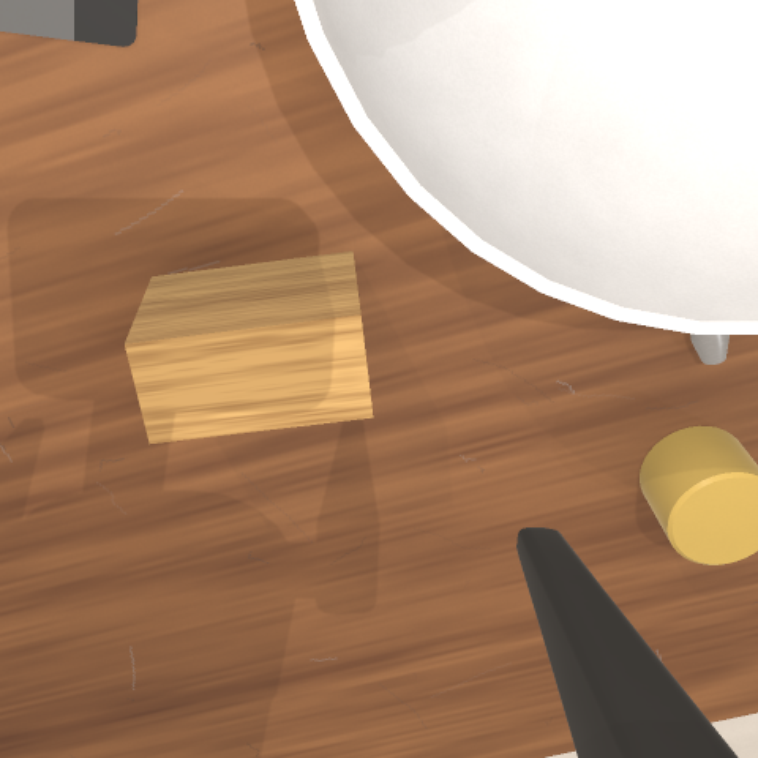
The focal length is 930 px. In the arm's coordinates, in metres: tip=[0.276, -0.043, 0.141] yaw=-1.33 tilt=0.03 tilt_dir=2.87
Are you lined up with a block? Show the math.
Block: at (250, 349)
Spot straight below the gripper: (265, 171)
Offset right in the image: about -0.003 m
Offset up in the image: about -0.031 m
Image right, in the arm's axes = (cos(yaw), sin(yaw)) = (cos(-1.33), sin(-1.33)) = (0.238, -0.971)
Image up, in the arm's axes = (-sin(yaw), cos(yaw)) = (0.971, 0.238)
Move = offset right * image right + offset up * image up = -0.003 * (0.238, -0.971) + (-0.031) * (0.971, 0.238) = (-0.031, -0.004) m
New position = tip + move = (0.276, -0.043) + (-0.031, -0.004) = (0.245, -0.047) m
Length of the move = sqrt((-0.031)^2 + (-0.004)^2) = 0.031 m
Lined up (within 0.02 m)? 0.031 >= 0.02, so no
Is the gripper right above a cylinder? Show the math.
Cylinder: at (709, 496)
Spot straight below the gripper: (265, 171)
Offset right in the image: about 0.124 m
Offset up in the image: about -0.085 m
Image right, in the arm's axes = (cos(yaw), sin(yaw)) = (cos(-1.33), sin(-1.33)) = (0.238, -0.971)
Image up, in the arm's axes = (-sin(yaw), cos(yaw)) = (0.971, 0.238)
Move = offset right * image right + offset up * image up = 0.124 * (0.238, -0.971) + (-0.085) * (0.971, 0.238) = (-0.053, -0.141) m
New position = tip + move = (0.276, -0.043) + (-0.053, -0.141) = (0.223, -0.184) m
Length of the move = sqrt((-0.053)^2 + (-0.141)^2) = 0.151 m
Lined up (within 0.02 m)? 0.151 >= 0.02, so no
